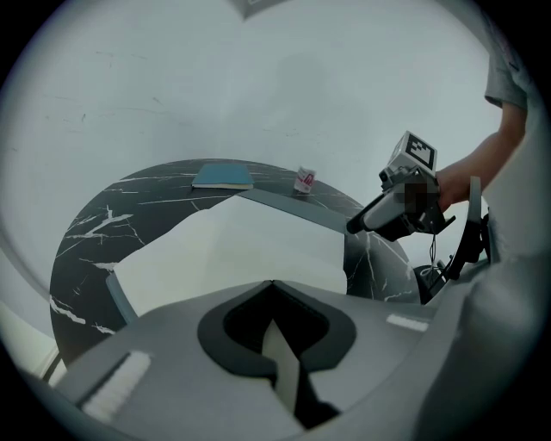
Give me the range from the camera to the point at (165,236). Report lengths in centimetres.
Roughly 14.0 cm from the viewpoint.
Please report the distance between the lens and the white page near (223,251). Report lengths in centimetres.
Close to 14.4 cm.
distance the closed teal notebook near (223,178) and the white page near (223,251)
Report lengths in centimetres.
The distance is about 23.2 cm.
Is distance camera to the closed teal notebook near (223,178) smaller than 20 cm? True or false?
False.
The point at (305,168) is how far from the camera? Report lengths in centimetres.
It's about 35.0 cm away.
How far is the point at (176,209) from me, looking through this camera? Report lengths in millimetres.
The camera is 190 mm from the point at (176,209).
